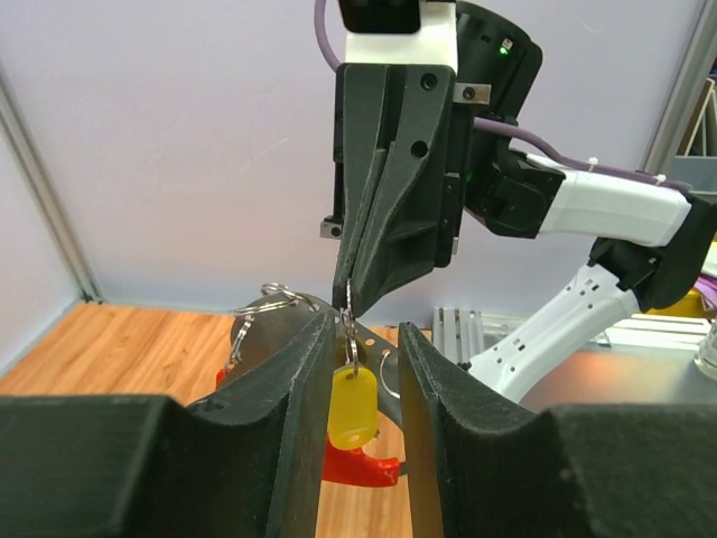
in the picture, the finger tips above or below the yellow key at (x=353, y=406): above
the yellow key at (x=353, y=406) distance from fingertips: 45 millimetres
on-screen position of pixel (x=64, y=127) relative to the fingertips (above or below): above
